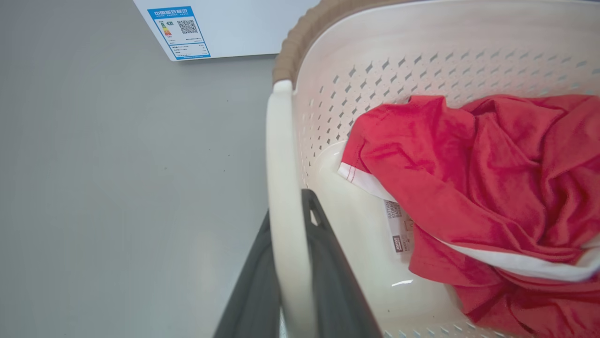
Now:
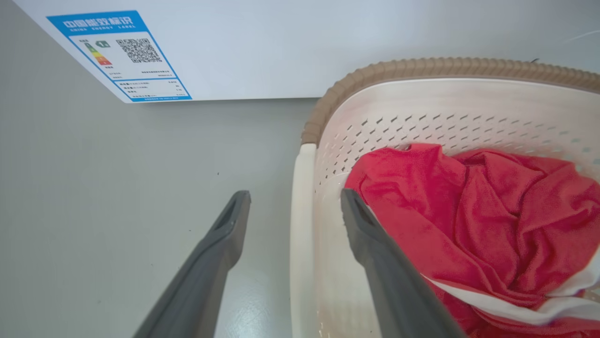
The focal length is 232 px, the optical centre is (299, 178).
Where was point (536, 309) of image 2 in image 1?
[574, 263]
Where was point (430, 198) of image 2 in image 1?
[438, 156]
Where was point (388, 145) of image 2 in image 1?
[384, 101]
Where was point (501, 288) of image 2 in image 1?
[531, 245]
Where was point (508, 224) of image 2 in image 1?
[529, 173]
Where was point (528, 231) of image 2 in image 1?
[554, 176]
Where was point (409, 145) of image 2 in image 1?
[409, 98]
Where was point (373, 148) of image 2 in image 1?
[367, 107]
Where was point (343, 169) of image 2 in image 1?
[338, 137]
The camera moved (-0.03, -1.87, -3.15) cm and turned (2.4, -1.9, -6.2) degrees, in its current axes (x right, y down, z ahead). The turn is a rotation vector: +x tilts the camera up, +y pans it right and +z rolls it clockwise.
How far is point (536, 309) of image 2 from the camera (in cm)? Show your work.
Same point in image 1: (574, 263)
Lens distortion: too large to triangulate
Depth by eye ≈ 17.2 cm
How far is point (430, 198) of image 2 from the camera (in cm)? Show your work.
Same point in image 1: (438, 156)
Lens distortion: small
Without the rotation = (438, 156) rotated by (-2.4, 1.9, 6.2) degrees = (449, 181)
Disparity in x = 449 - 430 = 19 px
Pixels from centre = 449 - 299 = 150 px
Depth = (focal length × move right - pixels from centre × move ahead) / disparity = (232 × (-0.03) - 150 × (-3.15)) / 19 = (-6.96 - (-472.5)) / 19 = 465.54 / 19 = 24.5 cm
